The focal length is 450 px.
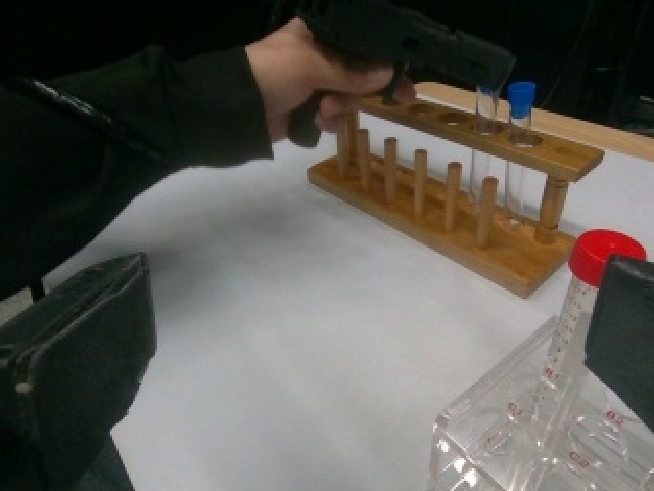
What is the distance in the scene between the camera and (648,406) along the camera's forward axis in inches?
2.97

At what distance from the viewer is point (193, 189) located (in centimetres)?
46.8

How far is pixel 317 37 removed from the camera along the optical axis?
274mm

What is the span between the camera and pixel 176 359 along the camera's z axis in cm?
28.9

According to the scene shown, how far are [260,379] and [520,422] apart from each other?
0.514 feet

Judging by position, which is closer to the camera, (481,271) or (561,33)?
(481,271)

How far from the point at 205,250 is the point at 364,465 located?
0.743 feet

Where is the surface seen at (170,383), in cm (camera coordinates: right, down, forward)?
(-9.7, 8.6, 27.4)

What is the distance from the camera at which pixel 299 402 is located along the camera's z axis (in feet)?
0.840

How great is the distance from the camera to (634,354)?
78mm

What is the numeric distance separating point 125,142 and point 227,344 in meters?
0.142

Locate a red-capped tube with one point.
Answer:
(599, 258)

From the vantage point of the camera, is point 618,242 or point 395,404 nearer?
point 618,242

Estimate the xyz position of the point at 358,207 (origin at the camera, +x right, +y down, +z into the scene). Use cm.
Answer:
(2.9, -3.5, 40.7)

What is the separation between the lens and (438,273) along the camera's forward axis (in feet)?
1.089

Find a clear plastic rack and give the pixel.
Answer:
(514, 430)

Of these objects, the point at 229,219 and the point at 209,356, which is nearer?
the point at 209,356

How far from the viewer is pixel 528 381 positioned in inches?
6.84

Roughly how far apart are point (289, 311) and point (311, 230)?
0.320 feet
